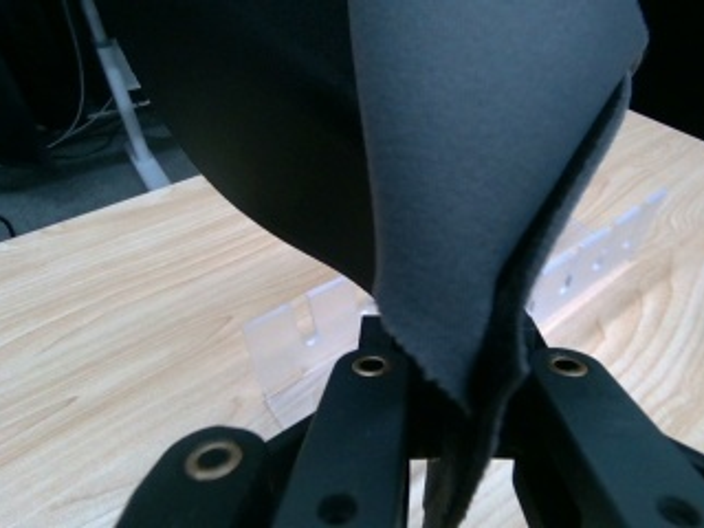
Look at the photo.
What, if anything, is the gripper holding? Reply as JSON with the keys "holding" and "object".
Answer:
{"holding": true, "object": "dark grey soft sheet"}
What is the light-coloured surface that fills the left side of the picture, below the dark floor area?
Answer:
It is a table top with a pale wood grain.
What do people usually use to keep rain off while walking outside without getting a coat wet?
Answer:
An umbrella
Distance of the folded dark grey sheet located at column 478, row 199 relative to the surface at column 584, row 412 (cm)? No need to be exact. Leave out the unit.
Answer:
3
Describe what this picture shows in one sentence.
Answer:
A black two-fingered gripper pinches a dark grey sheet of soft material above a light wooden table, with a clear plastic piece lying behind it.
